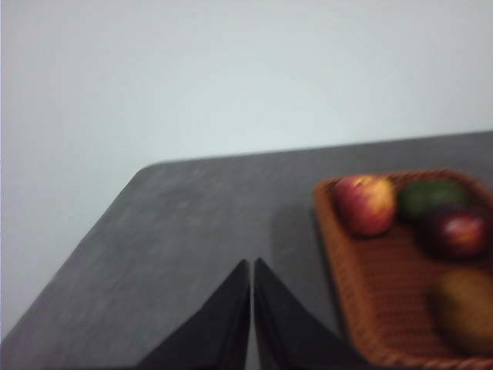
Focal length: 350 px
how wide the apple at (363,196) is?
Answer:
About 2.7 inches.
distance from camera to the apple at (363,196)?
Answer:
About 15.8 inches.
